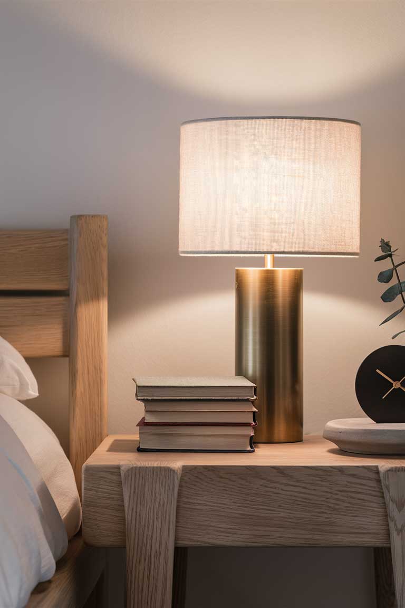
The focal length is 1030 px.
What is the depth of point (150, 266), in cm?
198.9
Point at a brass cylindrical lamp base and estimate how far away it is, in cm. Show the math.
Location: (271, 348)
Opposite edges: (265, 268), (280, 442)
Size in pixels = sqrt((280 - 265)**2 + (442 - 268)**2) = 175 px
Real size ~ 29.3 cm
Distance from the camera = focal length * real size / size in pixels = 1030 * 29.3 / 175 = 172.5 cm
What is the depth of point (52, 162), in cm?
198.2
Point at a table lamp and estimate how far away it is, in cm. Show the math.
Location: (271, 220)
Opposite edges: (269, 116), (273, 442)
Size in pixels = sqrt((273 - 269)**2 + (442 - 116)**2) = 326 px
Real size ~ 52.5 cm
Distance from the camera = focal length * real size / size in pixels = 1030 * 52.5 / 326 = 165.9 cm
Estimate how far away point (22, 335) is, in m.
1.885
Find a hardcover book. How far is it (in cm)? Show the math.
Location: (194, 388)
Opposite edges: (136, 385), (255, 388)
Size in pixels = sqrt((255 - 136)**2 + (388 - 385)**2) = 119 px
Real size ~ 18.8 cm
Distance from the camera = focal length * real size / size in pixels = 1030 * 18.8 / 119 = 162.7 cm
